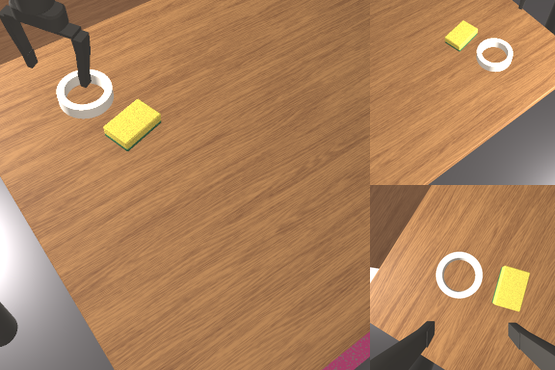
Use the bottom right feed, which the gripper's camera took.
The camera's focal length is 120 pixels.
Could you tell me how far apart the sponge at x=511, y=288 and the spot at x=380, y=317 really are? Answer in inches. Approximately 12.3 inches.
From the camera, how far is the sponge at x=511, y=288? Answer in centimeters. It's 26.1 centimeters away.
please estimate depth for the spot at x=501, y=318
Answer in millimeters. Estimated at 283 millimeters.
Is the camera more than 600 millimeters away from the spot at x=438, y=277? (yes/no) No
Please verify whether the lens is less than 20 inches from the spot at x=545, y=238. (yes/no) Yes
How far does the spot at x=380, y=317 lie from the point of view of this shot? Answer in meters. Looks like 0.285 meters.
